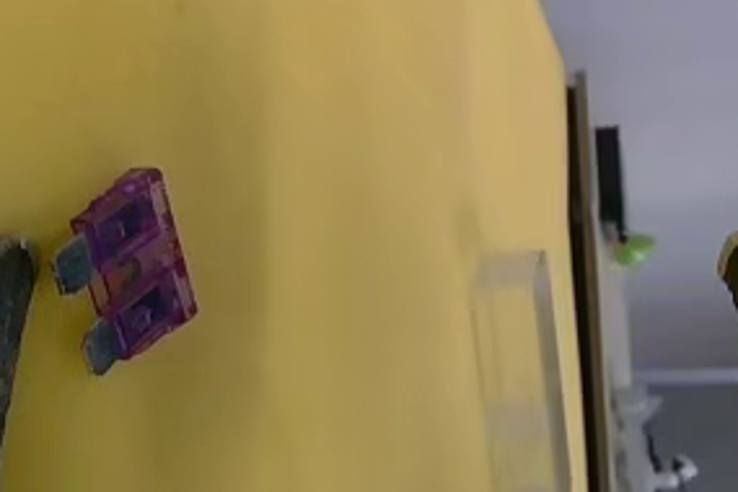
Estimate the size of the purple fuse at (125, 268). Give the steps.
Actual size ≈ 1.8 cm
Opposite edges: (97, 197), (154, 342)
Size in the image = sqrt((154 - 97)^2 + (342 - 197)^2) = 156 px
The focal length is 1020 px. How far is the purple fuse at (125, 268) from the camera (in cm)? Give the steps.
Depth = focal length * actual size / size in the image = 1020 * 1.8 / 156 = 11.8 cm
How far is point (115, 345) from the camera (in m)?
0.11
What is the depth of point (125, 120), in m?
0.13
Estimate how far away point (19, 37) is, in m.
0.11
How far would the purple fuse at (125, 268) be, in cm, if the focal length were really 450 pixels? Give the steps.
Depth = focal length * actual size / size in the image = 450 * 1.8 / 156 = 5.2 cm
